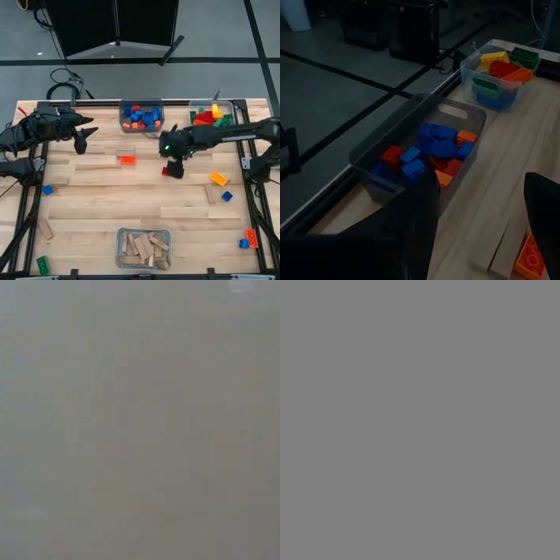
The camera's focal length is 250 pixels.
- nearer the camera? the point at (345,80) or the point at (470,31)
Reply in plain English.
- The point at (345,80) is nearer the lens.
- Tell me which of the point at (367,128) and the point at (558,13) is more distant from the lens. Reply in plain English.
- The more distant is the point at (558,13).
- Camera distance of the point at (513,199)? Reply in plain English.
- Close to 37 cm.
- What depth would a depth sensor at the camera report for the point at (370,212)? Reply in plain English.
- Depth: 38 cm.
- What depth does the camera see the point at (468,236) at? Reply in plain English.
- Approximately 34 cm.
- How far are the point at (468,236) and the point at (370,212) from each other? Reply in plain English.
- Roughly 14 cm in a straight line.
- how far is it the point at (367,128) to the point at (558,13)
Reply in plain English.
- Close to 243 cm.
